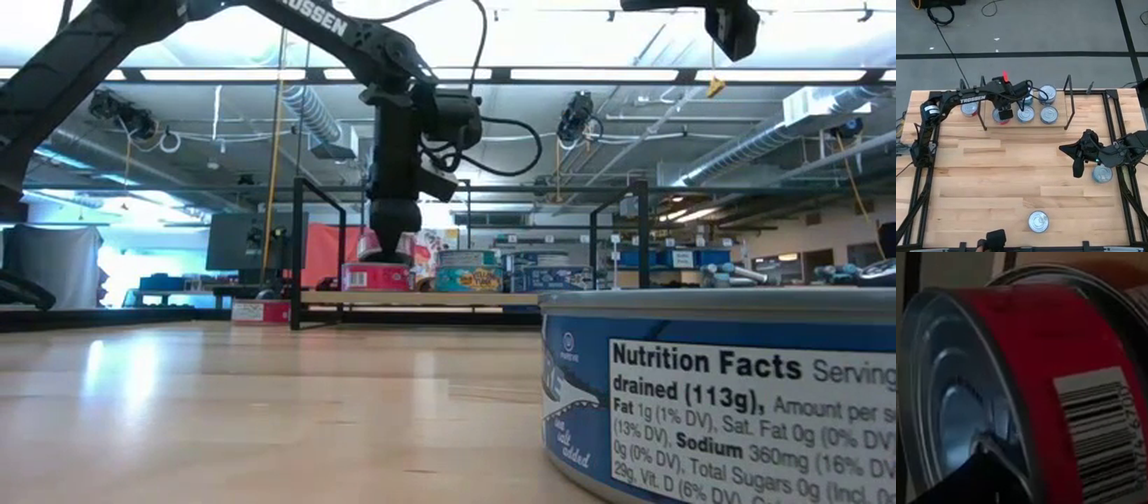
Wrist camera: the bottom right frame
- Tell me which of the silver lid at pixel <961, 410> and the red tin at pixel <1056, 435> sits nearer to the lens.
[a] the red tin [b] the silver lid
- a
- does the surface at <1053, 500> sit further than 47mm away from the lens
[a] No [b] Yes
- b
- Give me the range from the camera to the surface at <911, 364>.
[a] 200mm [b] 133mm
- b
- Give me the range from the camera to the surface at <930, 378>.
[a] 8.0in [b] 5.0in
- b
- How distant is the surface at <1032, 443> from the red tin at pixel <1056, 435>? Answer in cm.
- 0.5cm
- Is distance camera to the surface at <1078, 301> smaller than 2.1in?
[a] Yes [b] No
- b
